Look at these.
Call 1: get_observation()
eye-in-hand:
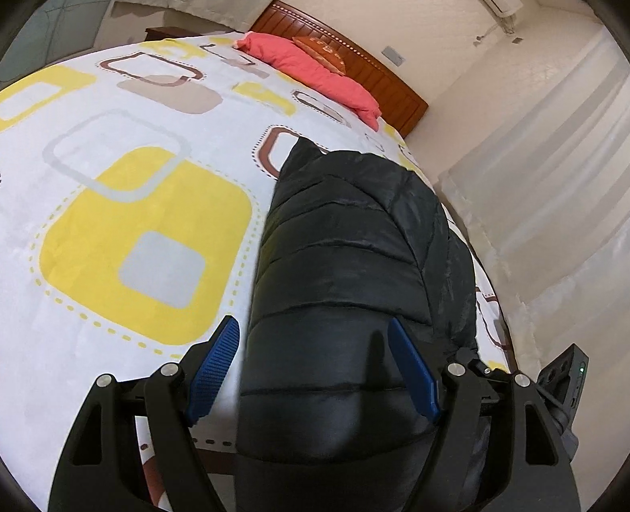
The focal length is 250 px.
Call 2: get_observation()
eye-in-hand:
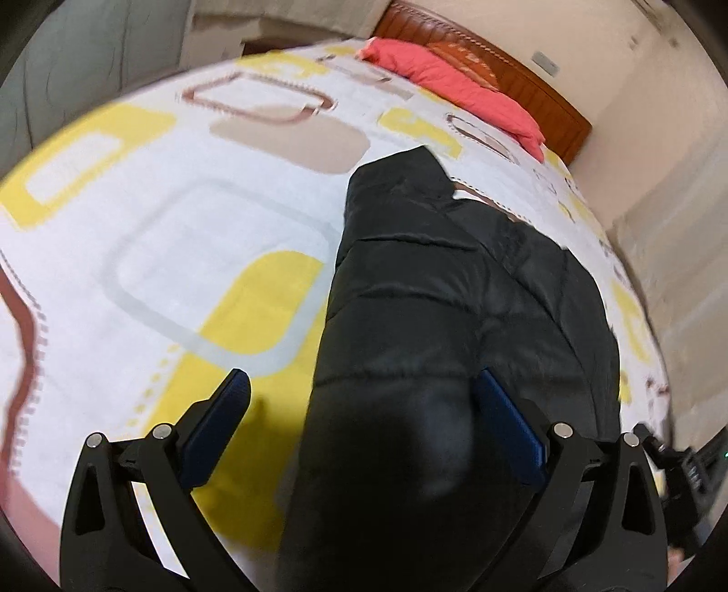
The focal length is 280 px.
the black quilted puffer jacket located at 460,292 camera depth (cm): 13.7
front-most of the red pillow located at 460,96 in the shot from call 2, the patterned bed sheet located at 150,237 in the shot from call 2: patterned bed sheet
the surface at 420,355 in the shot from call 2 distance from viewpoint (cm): 11.6
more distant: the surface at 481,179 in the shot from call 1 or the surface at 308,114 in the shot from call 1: surface at 481,179 in the shot from call 1
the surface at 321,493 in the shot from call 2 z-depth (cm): 9.2
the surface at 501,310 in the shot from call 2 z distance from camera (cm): 13.4
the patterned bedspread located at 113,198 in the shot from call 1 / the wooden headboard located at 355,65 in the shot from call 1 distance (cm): 171.1
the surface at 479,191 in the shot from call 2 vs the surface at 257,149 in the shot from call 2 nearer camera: surface at 257,149 in the shot from call 2
